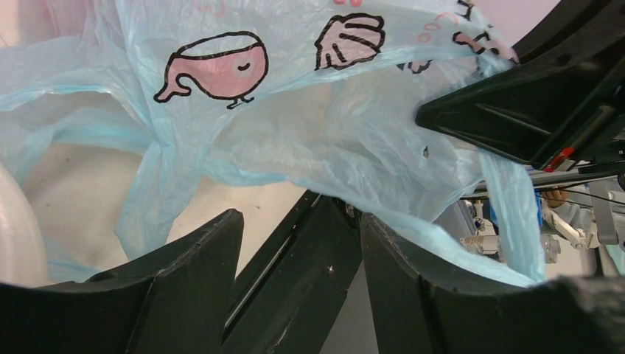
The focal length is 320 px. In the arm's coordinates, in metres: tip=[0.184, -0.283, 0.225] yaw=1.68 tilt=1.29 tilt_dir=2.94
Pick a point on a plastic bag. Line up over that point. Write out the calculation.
Plastic bag: at (270, 91)
Going straight down, the gripper lands at: (139, 240)
Error right in the image ≈ 0.002 m
Error up in the image ≈ 0.079 m
Image right, in the arm's axes = (cos(yaw), sin(yaw)) = (cos(1.68), sin(1.68)) = (-0.109, 0.994)
Image up, in the arm's axes = (-sin(yaw), cos(yaw)) = (-0.994, -0.109)
Move = error right * image right + error up * image up = 0.002 * (-0.109, 0.994) + 0.079 * (-0.994, -0.109) = (-0.079, -0.007) m
Target = tip + move = (0.184, -0.283) + (-0.079, -0.007) = (0.105, -0.290) m
Distance to move = sqrt((-0.079)^2 + (-0.007)^2) = 0.079 m
Lined up before the move (within 0.02 m)? 0.079 >= 0.02, so no
